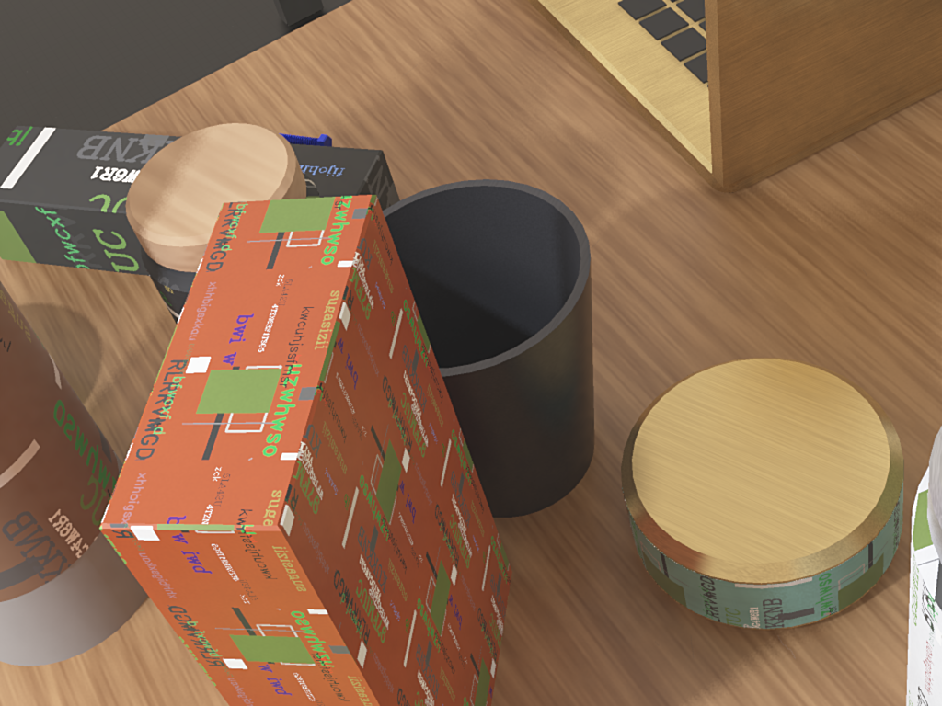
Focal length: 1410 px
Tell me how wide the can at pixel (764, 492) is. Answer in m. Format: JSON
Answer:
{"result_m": 0.082}
